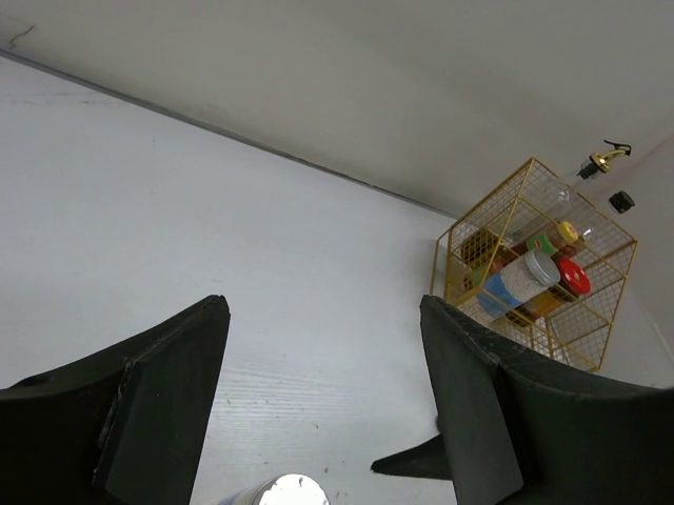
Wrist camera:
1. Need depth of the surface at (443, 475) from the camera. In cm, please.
I'd estimate 31.9 centimeters.
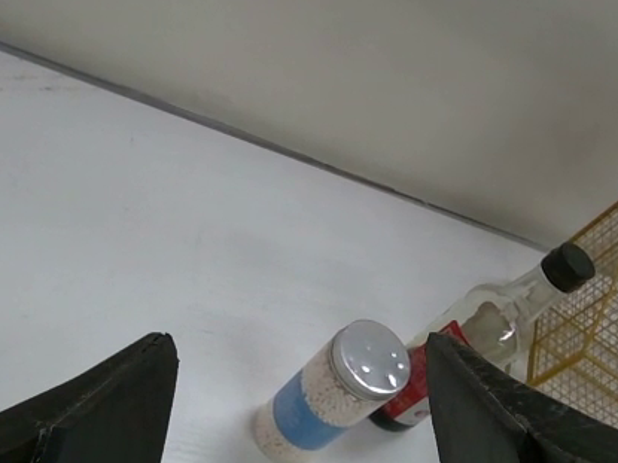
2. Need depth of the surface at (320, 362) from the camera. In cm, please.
I'd estimate 39.8 centimeters.
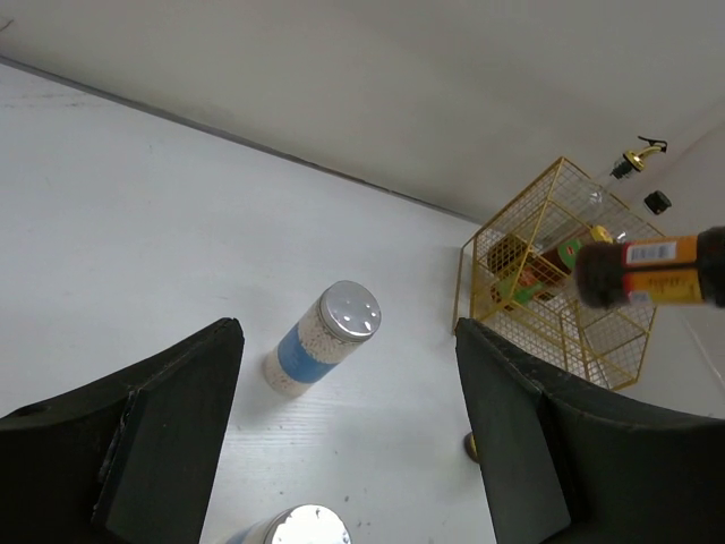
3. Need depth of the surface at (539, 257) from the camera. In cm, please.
I'd estimate 62.9 centimeters.
